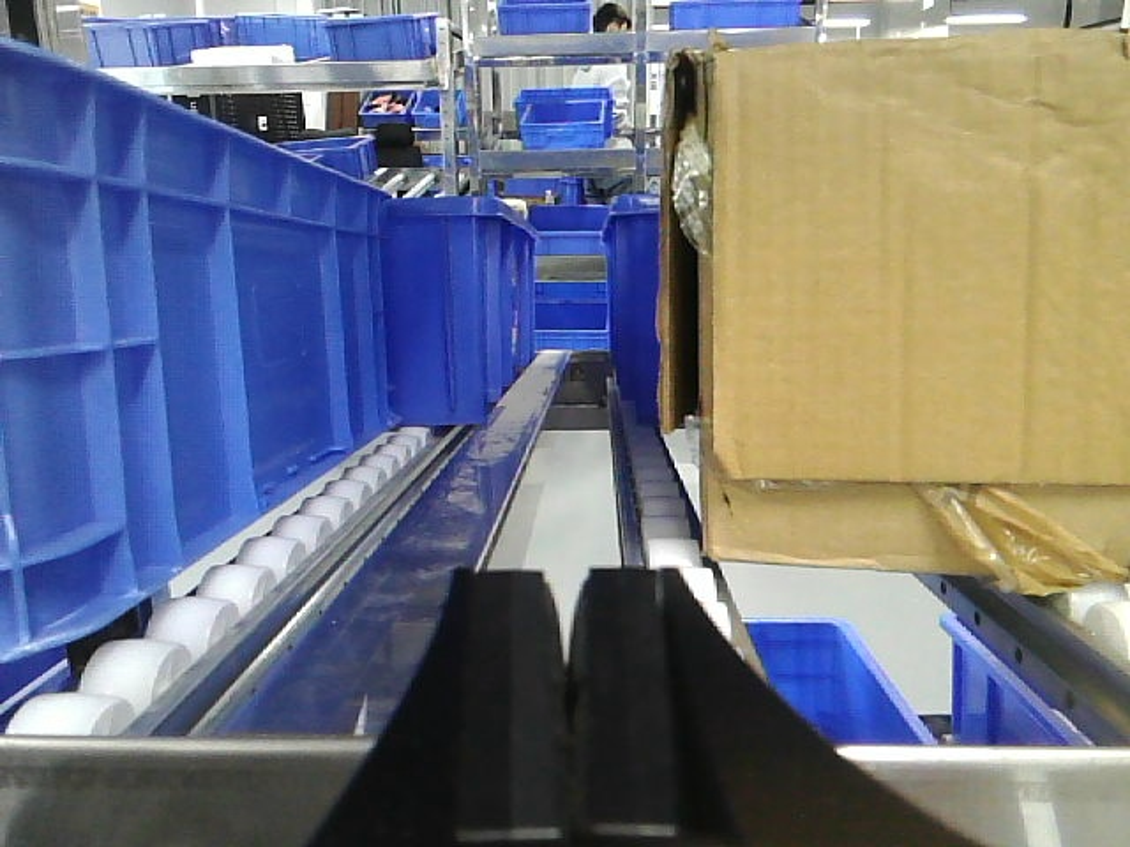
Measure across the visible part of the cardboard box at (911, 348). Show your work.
Real span ≈ 19.6 cm
Edges: (911, 39), (911, 572)
Span in pixels = 572 − 39 = 533 px
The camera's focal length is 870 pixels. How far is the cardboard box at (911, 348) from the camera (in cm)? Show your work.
Depth = focal length × real span / span in pixels = 870 × 19.6 / 533 = 32.0 cm
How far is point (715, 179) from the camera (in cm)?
31.9
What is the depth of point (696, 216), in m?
0.325
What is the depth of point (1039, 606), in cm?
33.2
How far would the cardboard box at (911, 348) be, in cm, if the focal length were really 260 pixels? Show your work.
Depth = focal length × real span / span in pixels = 260 × 19.6 / 533 = 9.6 cm
